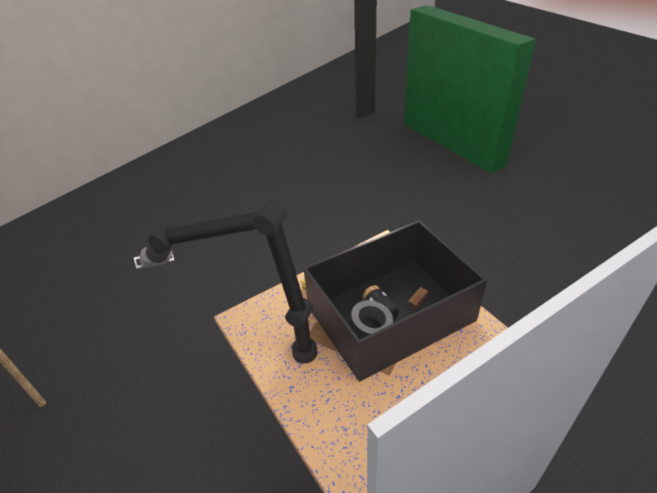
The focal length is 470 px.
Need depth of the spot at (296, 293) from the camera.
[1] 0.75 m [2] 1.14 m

2

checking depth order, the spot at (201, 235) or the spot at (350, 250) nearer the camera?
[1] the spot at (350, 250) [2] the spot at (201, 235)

2

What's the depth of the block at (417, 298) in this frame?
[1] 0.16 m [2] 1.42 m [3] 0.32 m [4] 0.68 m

2

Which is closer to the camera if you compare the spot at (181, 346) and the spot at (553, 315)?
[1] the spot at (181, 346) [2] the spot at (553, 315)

2

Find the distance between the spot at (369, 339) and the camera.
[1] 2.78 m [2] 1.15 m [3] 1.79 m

2

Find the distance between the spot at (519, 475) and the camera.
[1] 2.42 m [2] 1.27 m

2

